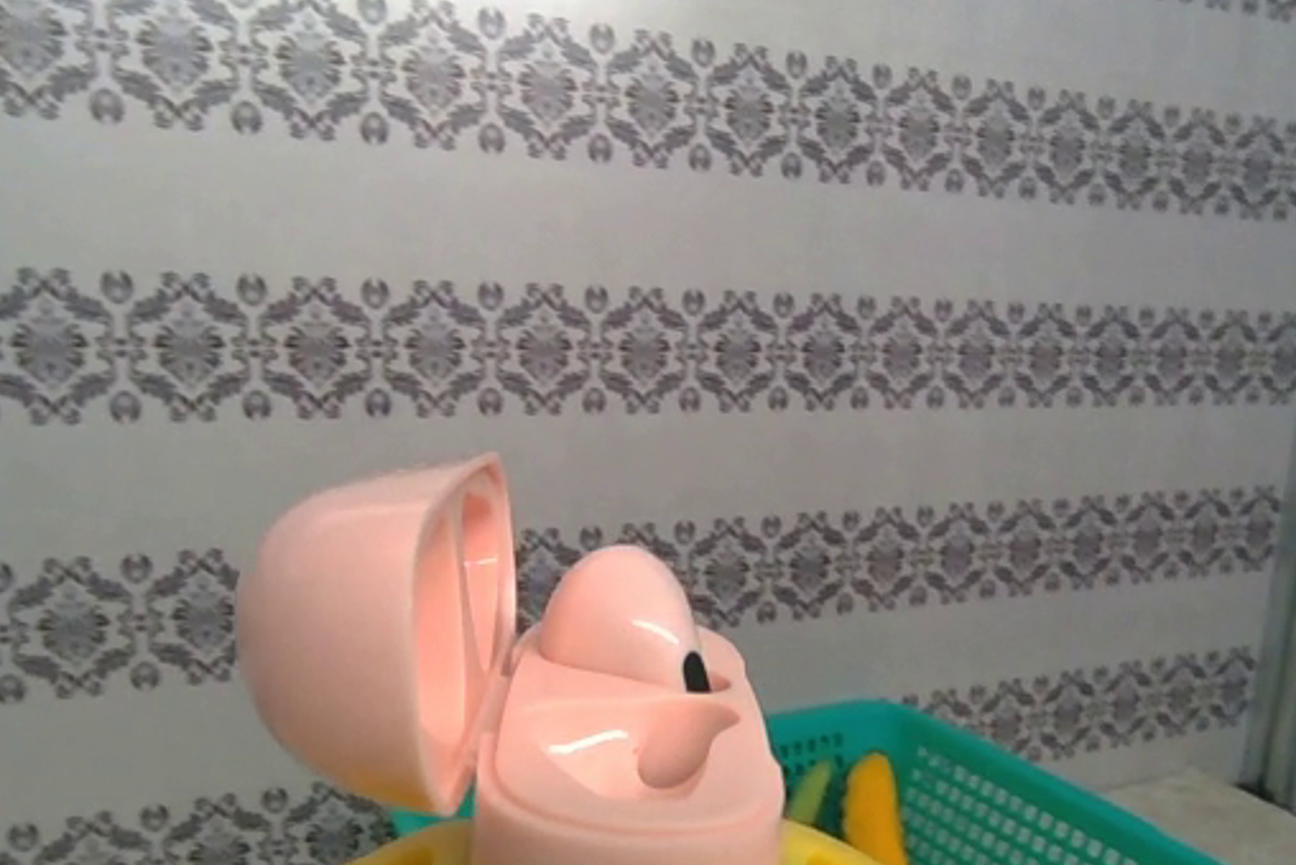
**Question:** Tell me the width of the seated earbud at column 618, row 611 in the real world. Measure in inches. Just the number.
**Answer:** 0.5

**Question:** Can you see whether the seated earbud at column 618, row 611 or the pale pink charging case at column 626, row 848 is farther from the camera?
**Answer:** seated earbud

